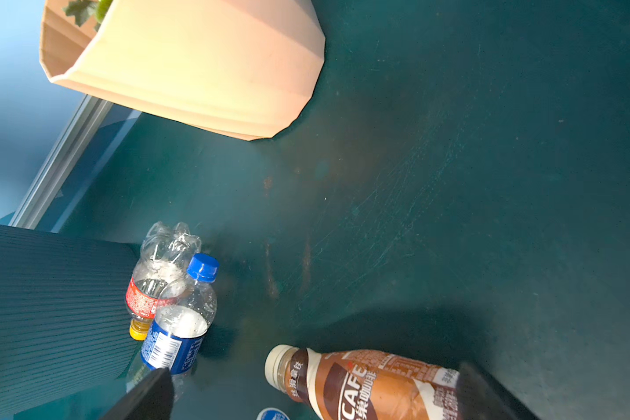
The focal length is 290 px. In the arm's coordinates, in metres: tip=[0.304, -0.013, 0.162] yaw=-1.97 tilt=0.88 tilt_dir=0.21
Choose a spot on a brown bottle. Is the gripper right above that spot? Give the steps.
Brown bottle: pixel (378, 408)
Where the gripper would land: (419, 325)
Offset right in the image: about -0.012 m
Offset up in the image: about -0.038 m
Image right, in the arm's axes = (cos(yaw), sin(yaw)) = (cos(-1.97), sin(-1.97)) = (-0.389, -0.921)
Image up, in the arm's axes = (-sin(yaw), cos(yaw)) = (0.921, -0.389)
Move = offset right * image right + offset up * image up = -0.012 * (-0.389, -0.921) + (-0.038) * (0.921, -0.389) = (-0.030, 0.026) m
New position = tip + move = (0.304, -0.013) + (-0.030, 0.026) = (0.274, 0.013) m
Length of the move = sqrt((-0.030)^2 + 0.026^2) = 0.040 m
Lined up (within 0.02 m)? 0.040 >= 0.02, so no
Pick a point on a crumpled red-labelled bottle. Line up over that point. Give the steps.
Crumpled red-labelled bottle: pixel (154, 284)
Where the gripper would land: (419, 325)
Offset right in the image: about -0.270 m
Offset up in the image: about 0.027 m
Image right, in the arm's axes = (cos(yaw), sin(yaw)) = (cos(-1.97), sin(-1.97)) = (-0.389, -0.921)
Image up, in the arm's axes = (-sin(yaw), cos(yaw)) = (0.921, -0.389)
Move = offset right * image right + offset up * image up = -0.270 * (-0.389, -0.921) + 0.027 * (0.921, -0.389) = (0.130, 0.238) m
New position = tip + move = (0.304, -0.013) + (0.130, 0.238) = (0.434, 0.225) m
Length of the move = sqrt(0.130^2 + 0.238^2) = 0.271 m
Lined up before the move (within 0.02 m)? 0.271 >= 0.02, so no
